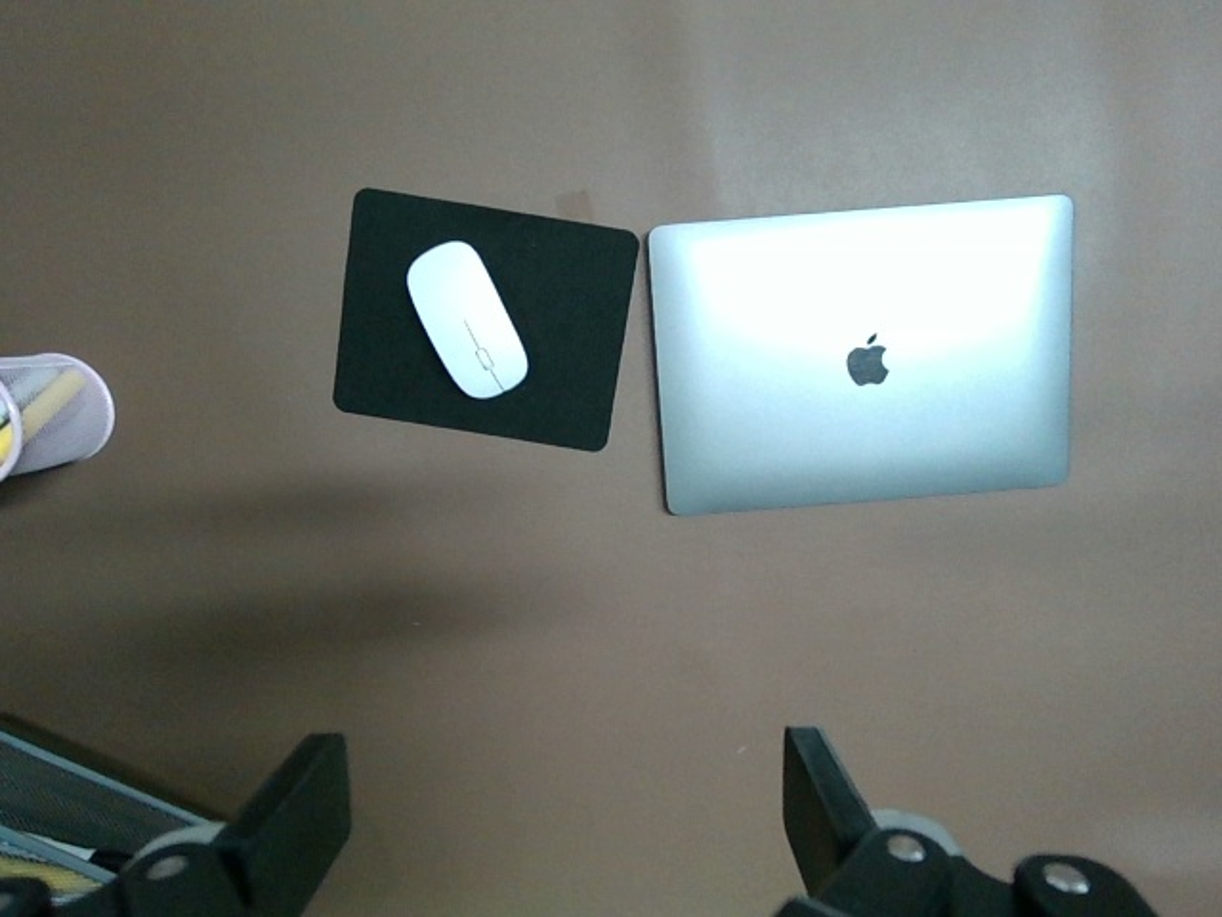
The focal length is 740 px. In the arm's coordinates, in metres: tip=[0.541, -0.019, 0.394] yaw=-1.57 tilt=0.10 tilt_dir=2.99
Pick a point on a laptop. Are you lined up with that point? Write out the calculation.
Laptop: pixel (863, 354)
Going straight down, the gripper lands at: (611, 453)
Gap right in the picture ≈ 0.185 m
Gap up in the picture ≈ 0.071 m
Picture right, in the arm's axes = (cos(yaw), sin(yaw)) = (cos(-1.57), sin(-1.57)) = (0.001, -1.000)
Picture up, in the arm's axes = (-sin(yaw), cos(yaw)) = (1.000, 0.001)
Move = gap right * picture right + gap up * picture up = 0.185 * (0.001, -1.000) + 0.071 * (1.000, 0.001) = (0.071, -0.185) m
Goal = tip + move = (0.541, -0.019) + (0.071, -0.185) = (0.612, -0.204) m
Distance to move = sqrt(0.071^2 + (-0.185)^2) = 0.198 m
Lined up (within 0.02 m)? 0.198 >= 0.02, so no
